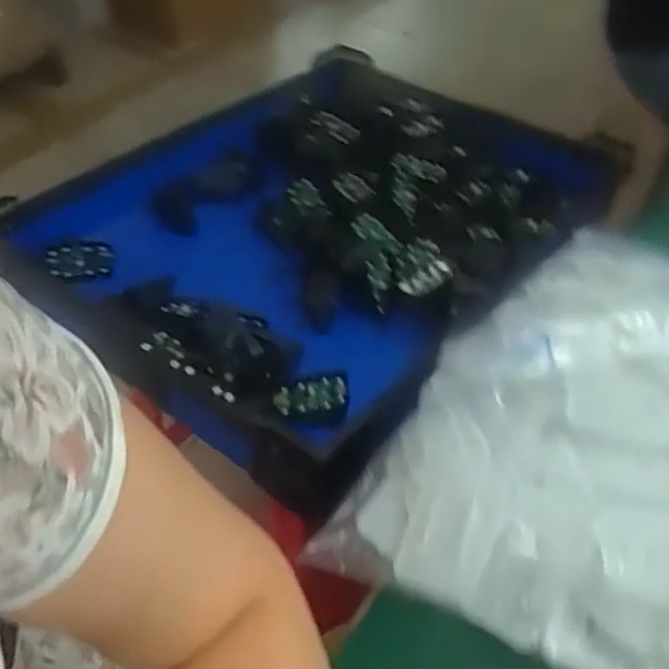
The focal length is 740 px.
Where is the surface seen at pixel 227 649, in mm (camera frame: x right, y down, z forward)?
(-41, 121, 282)

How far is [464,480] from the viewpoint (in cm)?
37.5

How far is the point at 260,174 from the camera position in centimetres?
86.0

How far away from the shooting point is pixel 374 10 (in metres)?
2.18

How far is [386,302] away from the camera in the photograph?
75.5 cm

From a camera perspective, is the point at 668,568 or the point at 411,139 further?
the point at 411,139

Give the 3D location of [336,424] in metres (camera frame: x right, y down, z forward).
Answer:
(0.001, 0.076, 0.625)

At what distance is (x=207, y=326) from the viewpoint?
0.66 metres

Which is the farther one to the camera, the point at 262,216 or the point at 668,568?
the point at 262,216

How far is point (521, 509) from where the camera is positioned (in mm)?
360

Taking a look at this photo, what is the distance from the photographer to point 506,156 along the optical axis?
88.3 centimetres

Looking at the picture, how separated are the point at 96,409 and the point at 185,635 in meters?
0.10

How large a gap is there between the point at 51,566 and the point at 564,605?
230mm

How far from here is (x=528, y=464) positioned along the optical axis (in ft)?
1.25

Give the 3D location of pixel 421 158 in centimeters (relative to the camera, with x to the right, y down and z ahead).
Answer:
(10.1, -20.7, 86.8)

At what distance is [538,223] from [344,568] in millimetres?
569

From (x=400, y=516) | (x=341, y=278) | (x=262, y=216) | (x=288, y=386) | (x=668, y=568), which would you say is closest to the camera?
(x=668, y=568)

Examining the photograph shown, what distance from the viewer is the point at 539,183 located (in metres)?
0.86

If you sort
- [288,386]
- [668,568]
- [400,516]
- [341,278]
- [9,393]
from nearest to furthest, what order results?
1. [9,393]
2. [668,568]
3. [400,516]
4. [288,386]
5. [341,278]

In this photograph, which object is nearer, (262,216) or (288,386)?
(288,386)

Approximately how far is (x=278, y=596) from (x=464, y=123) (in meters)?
0.73

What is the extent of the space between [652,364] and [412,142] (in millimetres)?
536

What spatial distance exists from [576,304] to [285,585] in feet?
0.83
